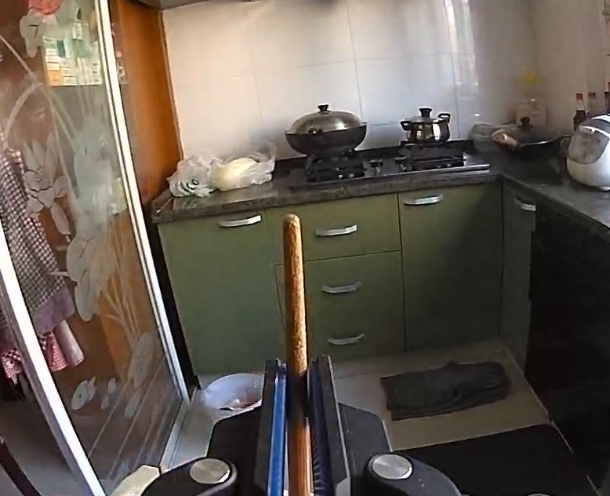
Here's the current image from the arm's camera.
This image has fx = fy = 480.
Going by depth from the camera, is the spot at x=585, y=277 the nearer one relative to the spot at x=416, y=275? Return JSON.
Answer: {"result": true}
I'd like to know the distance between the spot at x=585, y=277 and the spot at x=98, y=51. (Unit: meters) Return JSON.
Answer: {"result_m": 1.59}
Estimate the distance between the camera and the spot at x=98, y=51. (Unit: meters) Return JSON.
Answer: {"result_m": 1.37}
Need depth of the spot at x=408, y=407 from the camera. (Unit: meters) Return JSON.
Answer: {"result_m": 1.70}
